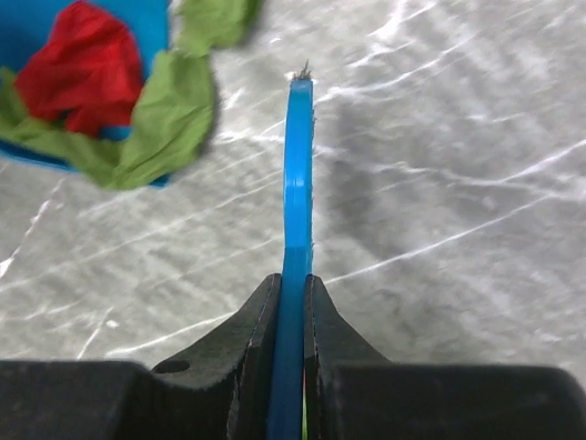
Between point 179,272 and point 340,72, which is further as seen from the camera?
point 179,272

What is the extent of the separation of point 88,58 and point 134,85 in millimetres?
29

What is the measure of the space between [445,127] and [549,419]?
21.9cm

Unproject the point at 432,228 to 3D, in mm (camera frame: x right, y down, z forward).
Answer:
(83, 5, 257)

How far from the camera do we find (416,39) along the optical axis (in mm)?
217

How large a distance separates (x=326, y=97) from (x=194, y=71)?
0.07m

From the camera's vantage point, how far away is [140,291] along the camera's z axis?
0.31m

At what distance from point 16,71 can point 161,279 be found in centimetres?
15.2

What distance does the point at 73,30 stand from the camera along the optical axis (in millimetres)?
237

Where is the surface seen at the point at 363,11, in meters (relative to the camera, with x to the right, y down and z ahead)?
(0.035, -0.103, 0.217)

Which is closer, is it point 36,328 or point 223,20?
point 223,20

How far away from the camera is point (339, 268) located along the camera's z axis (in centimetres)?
27.9

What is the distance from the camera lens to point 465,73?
0.722ft

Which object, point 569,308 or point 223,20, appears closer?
point 223,20

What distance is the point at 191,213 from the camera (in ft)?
0.92

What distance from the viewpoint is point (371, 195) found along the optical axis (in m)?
0.26

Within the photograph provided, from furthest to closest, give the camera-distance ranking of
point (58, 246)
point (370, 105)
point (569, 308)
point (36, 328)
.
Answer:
point (36, 328) → point (58, 246) → point (569, 308) → point (370, 105)

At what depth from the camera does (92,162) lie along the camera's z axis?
24.9 cm

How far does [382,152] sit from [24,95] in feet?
0.66

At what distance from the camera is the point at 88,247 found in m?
0.30

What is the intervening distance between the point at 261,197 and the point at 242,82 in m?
0.07

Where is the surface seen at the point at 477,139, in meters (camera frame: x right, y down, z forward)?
(0.100, -0.043, 0.232)

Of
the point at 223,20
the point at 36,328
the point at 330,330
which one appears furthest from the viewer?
the point at 36,328
